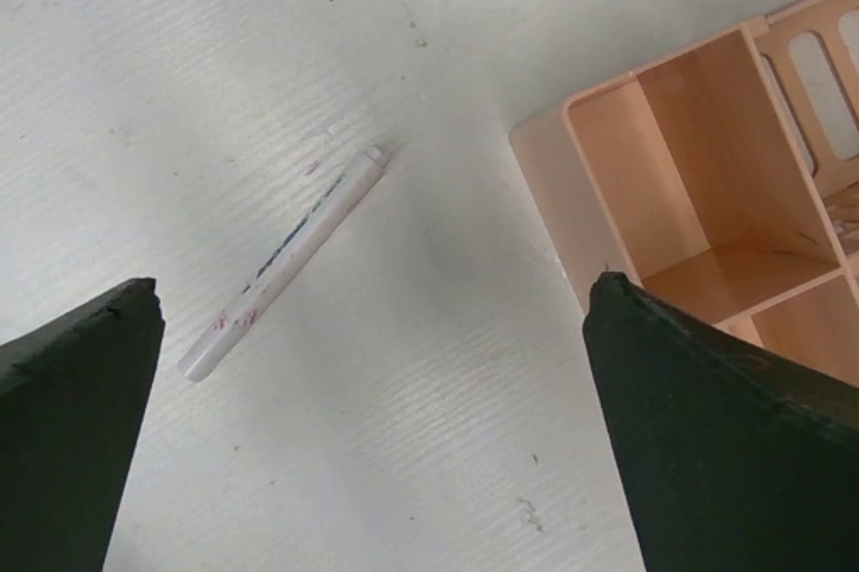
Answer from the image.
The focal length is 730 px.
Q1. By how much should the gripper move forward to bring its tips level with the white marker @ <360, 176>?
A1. 12.4 centimeters.

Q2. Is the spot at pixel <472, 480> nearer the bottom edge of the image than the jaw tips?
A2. Yes.

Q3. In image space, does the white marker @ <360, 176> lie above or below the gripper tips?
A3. Above.

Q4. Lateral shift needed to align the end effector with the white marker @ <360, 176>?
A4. 0.7 centimeters left.

